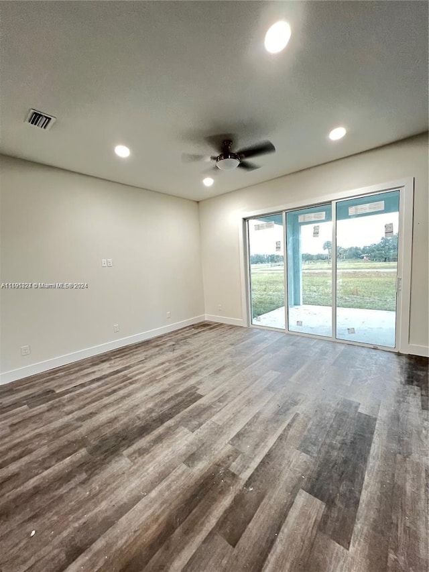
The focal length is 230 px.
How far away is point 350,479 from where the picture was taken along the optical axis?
1434mm

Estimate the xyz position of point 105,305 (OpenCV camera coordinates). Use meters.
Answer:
(-1.80, 0.32, 3.80)

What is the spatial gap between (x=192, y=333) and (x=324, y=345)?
7.69ft

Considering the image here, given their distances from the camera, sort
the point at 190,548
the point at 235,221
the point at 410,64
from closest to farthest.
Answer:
the point at 190,548
the point at 410,64
the point at 235,221

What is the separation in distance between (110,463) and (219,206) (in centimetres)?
451

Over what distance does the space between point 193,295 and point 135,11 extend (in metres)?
4.34

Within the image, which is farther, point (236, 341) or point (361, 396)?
point (236, 341)

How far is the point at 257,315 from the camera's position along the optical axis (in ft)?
15.8

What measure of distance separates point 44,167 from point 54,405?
3.02 metres

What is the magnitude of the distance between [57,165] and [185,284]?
115 inches

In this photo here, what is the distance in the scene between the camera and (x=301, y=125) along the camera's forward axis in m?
2.50

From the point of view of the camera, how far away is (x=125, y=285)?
13.3ft

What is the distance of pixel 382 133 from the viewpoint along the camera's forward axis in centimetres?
275

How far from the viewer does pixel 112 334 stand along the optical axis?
388cm

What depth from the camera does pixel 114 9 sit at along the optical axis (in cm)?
129

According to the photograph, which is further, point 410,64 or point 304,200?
point 304,200

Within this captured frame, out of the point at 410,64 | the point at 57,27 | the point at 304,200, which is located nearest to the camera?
the point at 57,27

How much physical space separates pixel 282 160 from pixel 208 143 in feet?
4.14

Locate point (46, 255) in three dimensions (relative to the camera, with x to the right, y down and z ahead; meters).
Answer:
(-2.32, -0.43, 3.18)

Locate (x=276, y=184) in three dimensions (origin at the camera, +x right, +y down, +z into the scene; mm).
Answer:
(1108, -1821, 4113)

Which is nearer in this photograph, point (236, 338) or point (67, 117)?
point (67, 117)

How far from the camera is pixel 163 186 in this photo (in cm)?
418

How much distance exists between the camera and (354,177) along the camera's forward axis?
3355 millimetres
